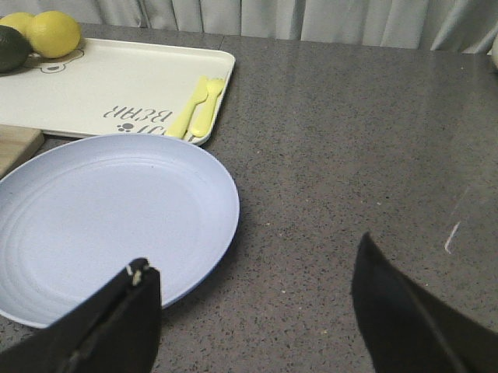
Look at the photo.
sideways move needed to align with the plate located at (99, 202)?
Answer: left: 6.0 inches
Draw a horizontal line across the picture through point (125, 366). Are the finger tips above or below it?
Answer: above
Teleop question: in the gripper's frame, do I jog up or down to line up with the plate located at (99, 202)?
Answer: down
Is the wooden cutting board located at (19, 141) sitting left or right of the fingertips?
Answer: left
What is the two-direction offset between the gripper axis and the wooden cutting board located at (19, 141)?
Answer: left: 10.1 inches / down: 1.7 inches
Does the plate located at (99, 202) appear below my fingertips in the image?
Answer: no
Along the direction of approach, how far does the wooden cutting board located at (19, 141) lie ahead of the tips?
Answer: 12.5 inches
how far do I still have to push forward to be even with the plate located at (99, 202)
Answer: 9.9 inches
